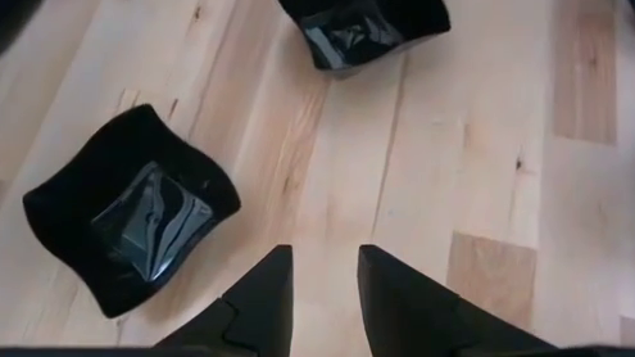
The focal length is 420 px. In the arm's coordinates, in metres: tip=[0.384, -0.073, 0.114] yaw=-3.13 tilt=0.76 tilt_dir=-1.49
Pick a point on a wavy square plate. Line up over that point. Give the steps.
Wavy square plate: at (131, 209)
Going straight down, the gripper lands at: (325, 320)
Error right in the image: about -0.111 m
Error up in the image: about 0.061 m
Image right, in the arm's axes = (cos(yaw), sin(yaw)) = (cos(-3.13), sin(-3.13)) = (-1.000, -0.012)
Image up, in the arm's axes = (-sin(yaw), cos(yaw)) = (0.012, -1.000)
Move = error right * image right + error up * image up = -0.111 * (-1.000, -0.012) + 0.061 * (0.012, -1.000) = (0.112, -0.060) m
New position = tip + move = (0.384, -0.073) + (0.112, -0.060) = (0.496, -0.133) m
Distance to move = sqrt(0.112^2 + (-0.060)^2) = 0.127 m
Lined up already (within 0.02 m)? 0.127 >= 0.02, so no
